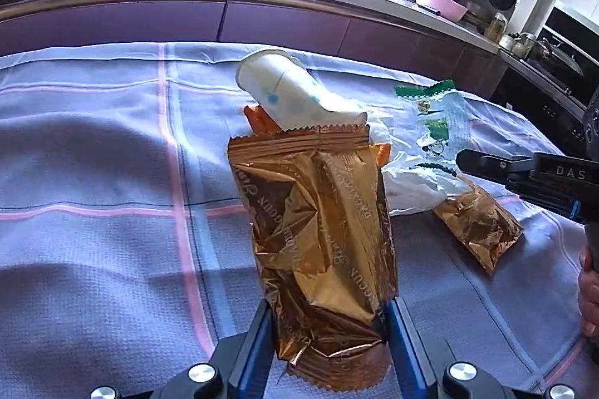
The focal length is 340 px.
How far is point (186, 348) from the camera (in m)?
0.12
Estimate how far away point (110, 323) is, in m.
0.11
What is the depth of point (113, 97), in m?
0.21
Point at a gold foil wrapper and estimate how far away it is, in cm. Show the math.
Position in the image: (309, 186)
Opposite edges: (259, 272), (392, 242)
Apparent span = sqrt((392 - 259)^2 + (272 - 242)^2) = 136 px
Actual span ≈ 4.8 cm
Distance from the camera = focal length * actual span / apparent span = 340 * 4.8 / 136 = 12.0 cm
